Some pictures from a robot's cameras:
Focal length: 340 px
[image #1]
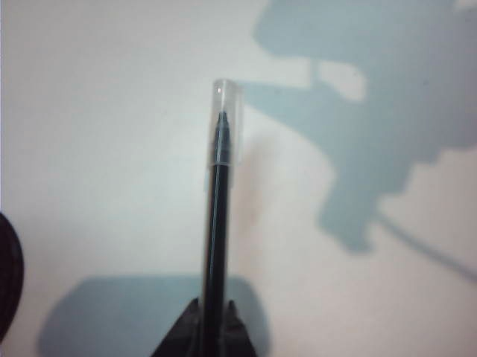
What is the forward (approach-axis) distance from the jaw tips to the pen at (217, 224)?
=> 2.4 centimeters
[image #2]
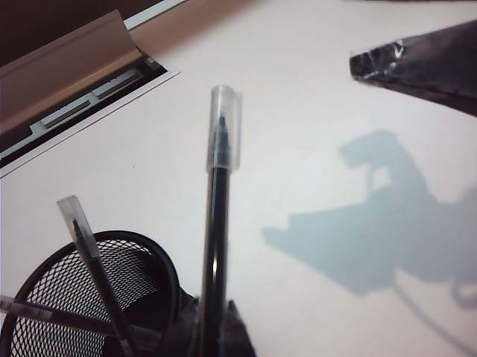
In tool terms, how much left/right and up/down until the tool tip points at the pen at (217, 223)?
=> right 0.0 centimeters, then up 1.3 centimeters
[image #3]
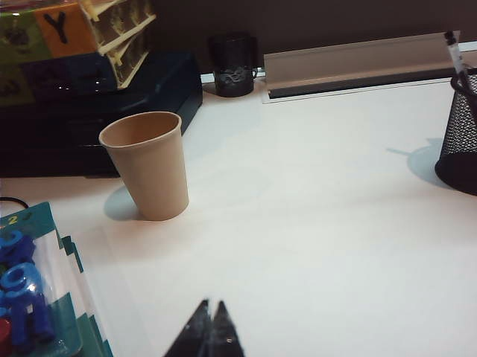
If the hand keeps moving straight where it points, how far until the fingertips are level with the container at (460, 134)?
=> 23.8 centimeters
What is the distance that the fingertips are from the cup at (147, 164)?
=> 22.9 centimeters
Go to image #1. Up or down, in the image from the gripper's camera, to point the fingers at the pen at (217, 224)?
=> up
